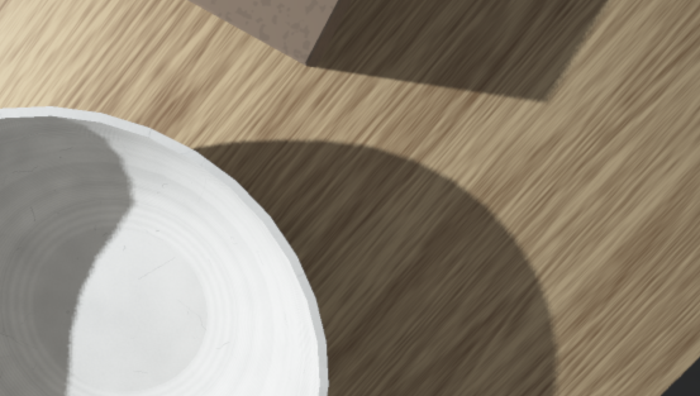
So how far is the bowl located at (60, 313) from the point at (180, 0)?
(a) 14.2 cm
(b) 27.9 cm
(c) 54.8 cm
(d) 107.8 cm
(a)
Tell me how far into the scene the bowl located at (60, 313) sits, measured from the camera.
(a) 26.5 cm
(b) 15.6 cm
(a)
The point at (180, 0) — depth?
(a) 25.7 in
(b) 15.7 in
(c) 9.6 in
(c)
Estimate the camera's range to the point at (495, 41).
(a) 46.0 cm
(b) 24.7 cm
(b)
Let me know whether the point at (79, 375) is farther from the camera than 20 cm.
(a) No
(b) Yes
(b)
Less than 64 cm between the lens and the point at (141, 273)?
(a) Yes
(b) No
(a)
